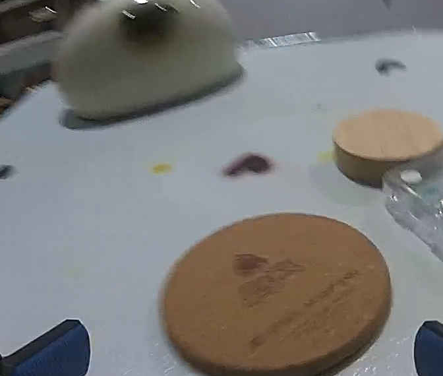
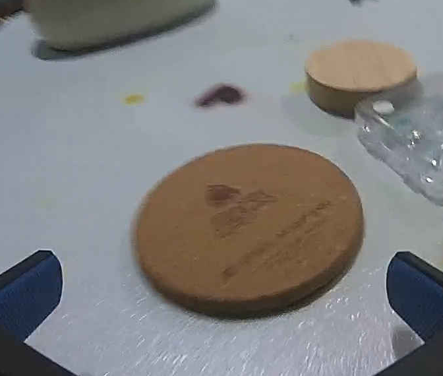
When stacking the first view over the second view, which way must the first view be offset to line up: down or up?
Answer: up
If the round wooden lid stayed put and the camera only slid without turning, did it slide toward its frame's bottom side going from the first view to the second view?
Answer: yes
